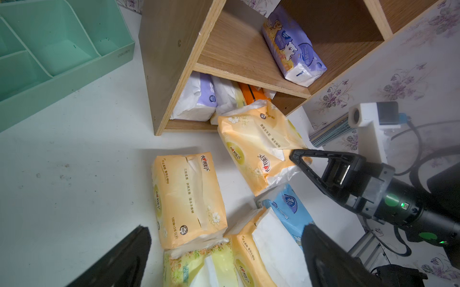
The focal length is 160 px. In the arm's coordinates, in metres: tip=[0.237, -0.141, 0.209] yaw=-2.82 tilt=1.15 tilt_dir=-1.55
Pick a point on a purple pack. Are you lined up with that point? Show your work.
Purple pack: pixel (301, 65)
Going straight down, the gripper lands at: (151, 246)
Offset right in the picture: about 0.157 m
Offset up in the picture: about 0.270 m
Picture right, in the arm's axes = (cos(yaw), sin(yaw)) = (cos(-2.82), sin(-2.82)) = (-0.949, -0.316)
Picture up, in the arm's axes = (-sin(yaw), cos(yaw)) = (0.316, -0.949)
Move = offset right * picture right + offset up * picture up = 0.157 * (-0.949, -0.316) + 0.270 * (0.316, -0.949) = (-0.064, -0.306) m
New position = tip + move = (0.237, -0.141) + (-0.064, -0.306) = (0.173, -0.447) m
Length of the move = sqrt((-0.064)^2 + (-0.306)^2) = 0.313 m
Lined up (within 0.02 m)? 0.313 >= 0.02, so no
